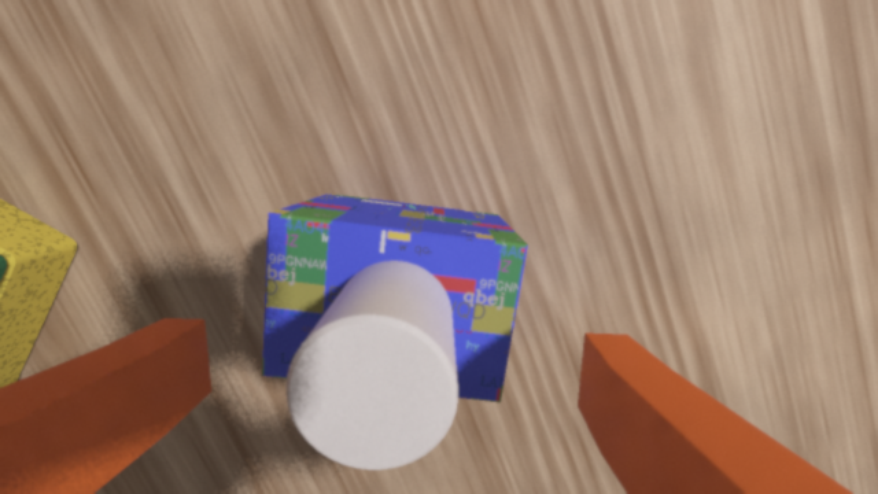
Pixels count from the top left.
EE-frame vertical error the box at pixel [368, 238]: 0.025 meters up
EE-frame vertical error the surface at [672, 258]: 0.004 meters up
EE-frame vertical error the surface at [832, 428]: 0.078 meters down
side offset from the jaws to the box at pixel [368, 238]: 0.009 meters to the left
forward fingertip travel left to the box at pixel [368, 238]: 0.022 meters
